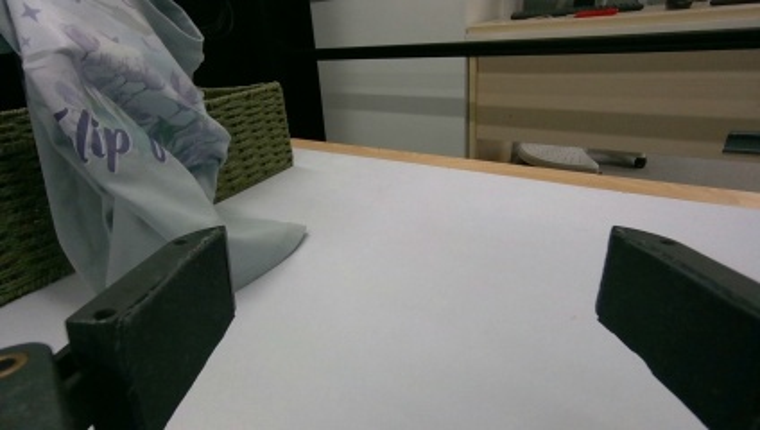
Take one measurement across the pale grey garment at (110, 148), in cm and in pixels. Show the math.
True size ≈ 13.8 cm
Opposite edges: (45, 184), (202, 100)
Apparent size = √((202 - 45)² + (184 - 100)²) = 178 px
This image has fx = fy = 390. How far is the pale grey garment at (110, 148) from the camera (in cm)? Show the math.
Distance = focal length · true size / apparent size = 390 · 13.8 / 178 = 30.2 cm
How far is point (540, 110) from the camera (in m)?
1.417
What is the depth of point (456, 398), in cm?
20.9
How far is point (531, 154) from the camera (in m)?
1.872
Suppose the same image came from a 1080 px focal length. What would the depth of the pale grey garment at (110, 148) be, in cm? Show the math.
Distance = focal length · true size / apparent size = 1080 · 13.8 / 178 = 83.7 cm
